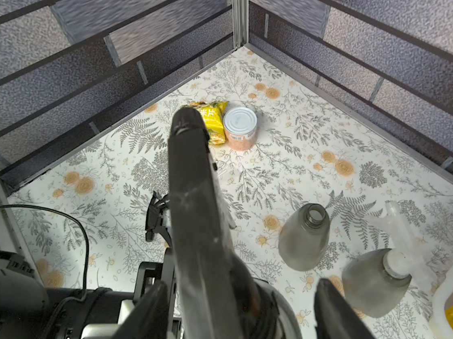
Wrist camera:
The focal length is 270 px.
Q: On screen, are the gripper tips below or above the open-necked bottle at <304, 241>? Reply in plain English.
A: In the picture, the gripper tips are below the open-necked bottle at <304, 241>.
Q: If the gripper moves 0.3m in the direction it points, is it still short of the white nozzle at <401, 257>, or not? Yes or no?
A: no
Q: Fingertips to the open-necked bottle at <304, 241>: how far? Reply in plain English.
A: The open-necked bottle at <304, 241> sits 33.2cm from the gripper's fingertips.
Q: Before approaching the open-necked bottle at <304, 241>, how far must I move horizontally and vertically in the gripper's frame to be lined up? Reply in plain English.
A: The alignment correction needed for the open-necked bottle at <304, 241> in the gripper's own frame is 9.5cm to the right and 21.4cm down.
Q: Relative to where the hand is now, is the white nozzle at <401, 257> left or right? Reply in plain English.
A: Compared with the jaws, the white nozzle at <401, 257> is off to the right.
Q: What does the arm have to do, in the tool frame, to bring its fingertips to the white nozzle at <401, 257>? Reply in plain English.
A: The TCP reaches the white nozzle at <401, 257> after a tool-frame translation of 19.3cm to the right, 17.4cm down and 17.2cm forward.
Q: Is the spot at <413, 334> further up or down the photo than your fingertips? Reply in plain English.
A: The spot at <413, 334> is further down in the photo.
